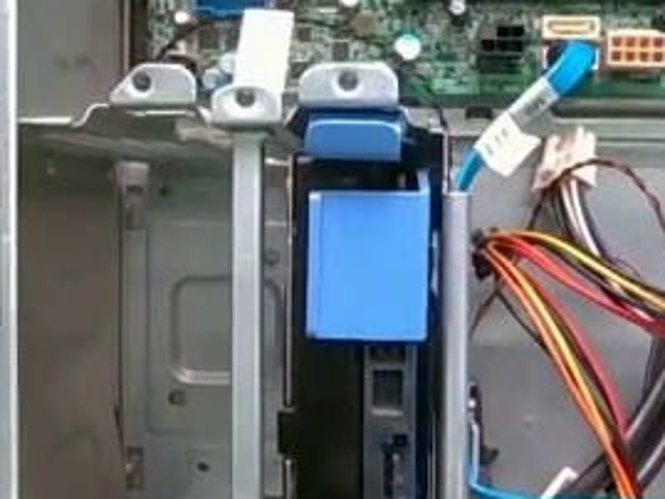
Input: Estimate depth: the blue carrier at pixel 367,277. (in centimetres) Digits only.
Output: 17.2
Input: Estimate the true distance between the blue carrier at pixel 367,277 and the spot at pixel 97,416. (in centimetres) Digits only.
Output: 15.2
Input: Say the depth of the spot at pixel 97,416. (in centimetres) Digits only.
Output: 29.6
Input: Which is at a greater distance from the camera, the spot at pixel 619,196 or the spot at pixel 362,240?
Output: spot at pixel 619,196
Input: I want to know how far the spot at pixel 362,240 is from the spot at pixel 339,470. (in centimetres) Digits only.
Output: 4.2
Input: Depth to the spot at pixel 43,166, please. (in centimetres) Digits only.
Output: 24.7
